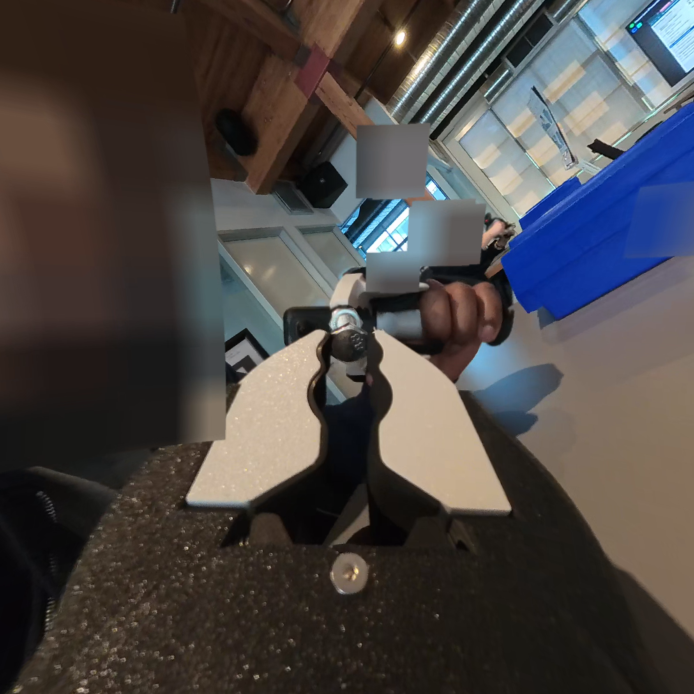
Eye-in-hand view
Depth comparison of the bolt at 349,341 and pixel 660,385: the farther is pixel 660,385.
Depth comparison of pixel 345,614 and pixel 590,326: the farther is pixel 590,326.
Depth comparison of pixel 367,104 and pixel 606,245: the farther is pixel 367,104.
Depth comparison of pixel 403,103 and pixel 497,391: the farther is pixel 403,103.
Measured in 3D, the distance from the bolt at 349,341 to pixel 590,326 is 11.6 inches.
